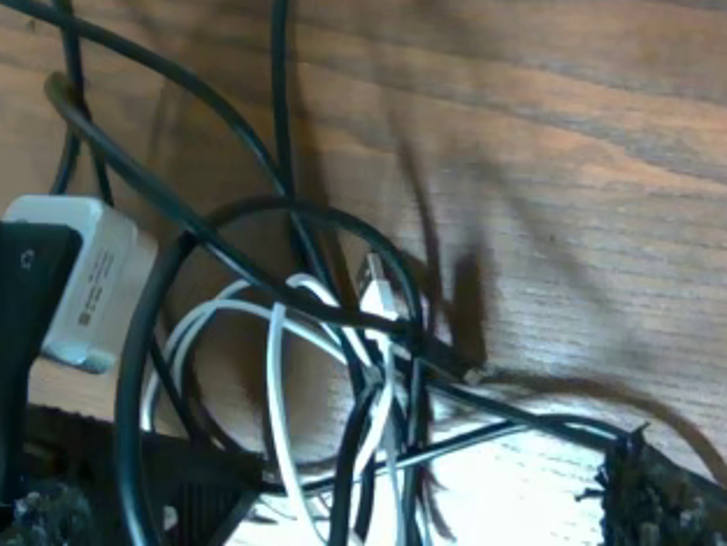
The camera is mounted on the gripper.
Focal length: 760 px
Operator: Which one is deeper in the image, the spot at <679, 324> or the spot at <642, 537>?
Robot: the spot at <679, 324>
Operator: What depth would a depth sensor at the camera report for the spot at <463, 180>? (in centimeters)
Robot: about 24.2 cm
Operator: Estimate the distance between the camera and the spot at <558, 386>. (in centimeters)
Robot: about 24.1 cm
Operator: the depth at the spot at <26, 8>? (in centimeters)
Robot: about 28.9 cm
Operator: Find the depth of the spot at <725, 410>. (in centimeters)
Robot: about 22.6 cm
